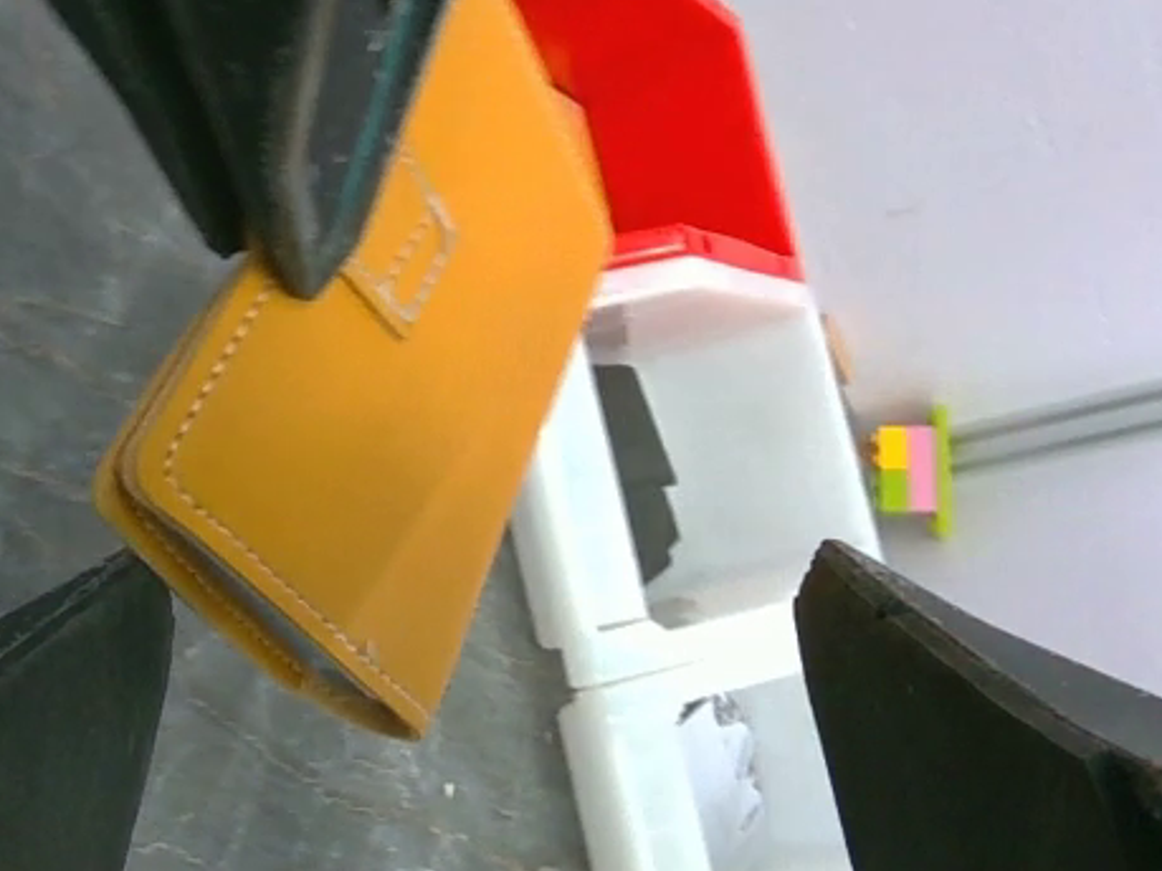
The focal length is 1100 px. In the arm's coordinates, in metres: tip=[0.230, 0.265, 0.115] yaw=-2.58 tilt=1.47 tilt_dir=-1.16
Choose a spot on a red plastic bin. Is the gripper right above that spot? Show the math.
Red plastic bin: pixel (639, 41)
Where the gripper would land: (401, 583)
Offset right in the image ≈ 0.180 m
Offset up in the image ≈ 0.303 m
Image right, in the arm's axes = (cos(yaw), sin(yaw)) = (cos(-2.58), sin(-2.58)) = (-0.846, -0.533)
Image up, in the arm's axes = (-sin(yaw), cos(yaw)) = (0.533, -0.846)
Move = offset right × image right + offset up × image up = 0.180 × (-0.846, -0.533) + 0.303 × (0.533, -0.846) = (0.009, -0.352) m
Target = tip + move = (0.230, 0.265) + (0.009, -0.352) = (0.239, -0.087) m
Length of the move = √(0.009² + (-0.352)²) = 0.352 m
Lined up (within 0.02 m)? 0.352 ≥ 0.02, so no
